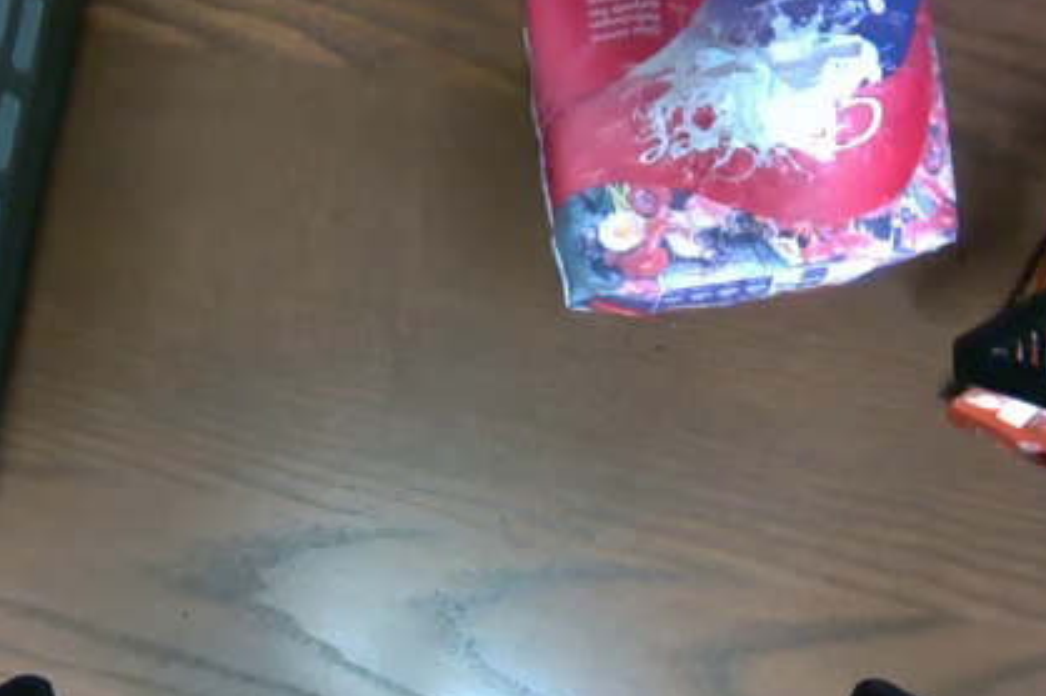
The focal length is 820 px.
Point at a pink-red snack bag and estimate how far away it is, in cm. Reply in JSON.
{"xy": [744, 108], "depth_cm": 26.2}
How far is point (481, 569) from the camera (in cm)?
34.0
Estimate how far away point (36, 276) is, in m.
0.342
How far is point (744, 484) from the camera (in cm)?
33.1
